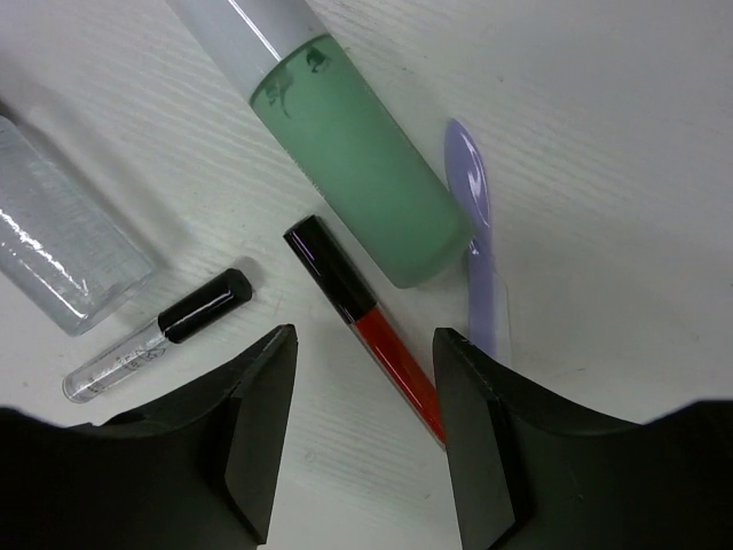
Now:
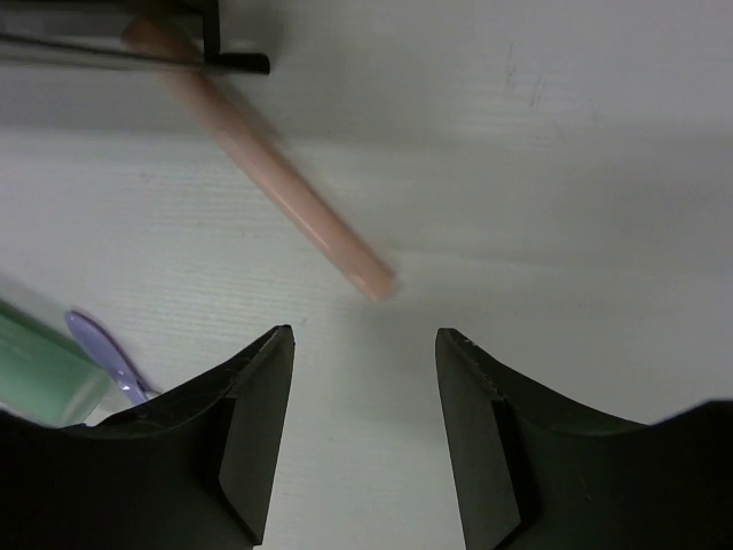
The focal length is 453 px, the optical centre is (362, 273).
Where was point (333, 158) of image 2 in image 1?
out of view
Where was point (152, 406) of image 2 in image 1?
on the gripper
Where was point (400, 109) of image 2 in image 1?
out of view
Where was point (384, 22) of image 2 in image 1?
out of view
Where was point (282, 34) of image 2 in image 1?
out of view
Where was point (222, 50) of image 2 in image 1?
out of view
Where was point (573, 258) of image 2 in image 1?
out of view
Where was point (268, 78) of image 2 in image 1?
out of view
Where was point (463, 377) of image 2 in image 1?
on the gripper
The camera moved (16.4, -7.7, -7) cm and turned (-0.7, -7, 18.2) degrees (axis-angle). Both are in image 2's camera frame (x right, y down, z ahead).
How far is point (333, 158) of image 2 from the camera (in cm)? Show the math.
Same point in image 1: out of view, so can't triangulate
Depth by eye ≈ 16.9 cm
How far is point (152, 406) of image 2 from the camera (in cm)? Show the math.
Same point in image 1: it moves with the camera, so can't triangulate
Depth by eye ≈ 8.2 cm
